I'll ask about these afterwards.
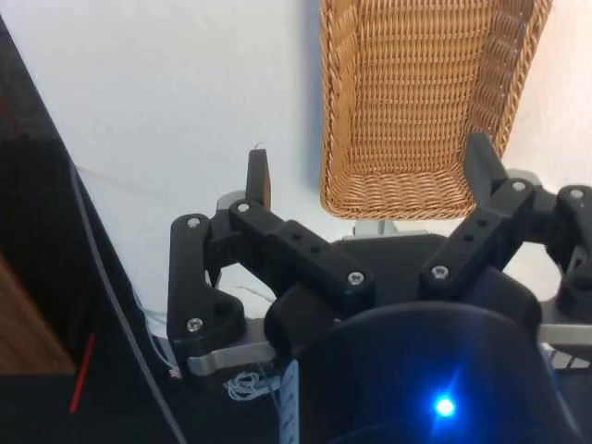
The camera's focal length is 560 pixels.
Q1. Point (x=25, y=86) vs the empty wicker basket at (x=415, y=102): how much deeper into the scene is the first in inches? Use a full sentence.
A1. From the viewpoint, point (x=25, y=86) is farther than the empty wicker basket at (x=415, y=102) by approximately 26.1 in.

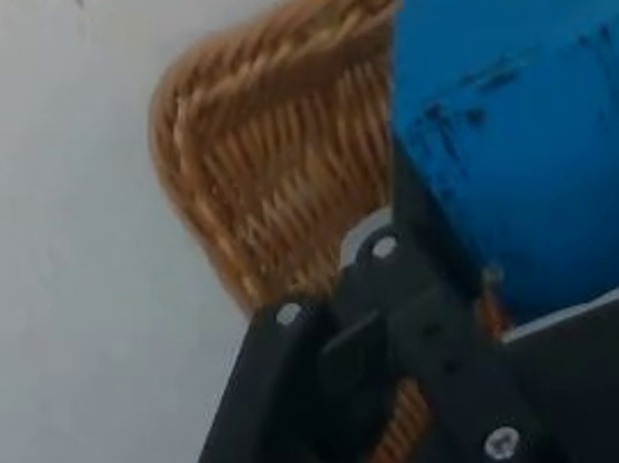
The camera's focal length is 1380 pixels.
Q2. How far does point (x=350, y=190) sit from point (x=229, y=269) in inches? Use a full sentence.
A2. As the crow flies, point (x=229, y=269) to point (x=350, y=190) is 2.0 in.

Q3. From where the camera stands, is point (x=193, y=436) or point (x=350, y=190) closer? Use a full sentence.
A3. Of the two, point (x=193, y=436) and point (x=350, y=190), the one nearest the camera is point (x=350, y=190).

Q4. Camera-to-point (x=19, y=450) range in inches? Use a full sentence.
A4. Relative to the camera, point (x=19, y=450) sits at a depth of 21.1 in.

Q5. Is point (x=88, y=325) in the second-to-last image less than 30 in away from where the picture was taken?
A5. nope

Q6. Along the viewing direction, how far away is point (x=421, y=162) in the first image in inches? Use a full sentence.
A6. Along the camera's viewing axis, point (x=421, y=162) in the first image is 26.5 in out.

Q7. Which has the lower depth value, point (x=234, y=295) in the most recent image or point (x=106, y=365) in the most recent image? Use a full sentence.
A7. Comparing point (x=234, y=295) in the most recent image and point (x=106, y=365) in the most recent image, the smaller distance from the camera belongs to point (x=234, y=295) in the most recent image.

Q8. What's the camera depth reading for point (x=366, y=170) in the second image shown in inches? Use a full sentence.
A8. The range from the camera to point (x=366, y=170) in the second image shown is 16.9 in.

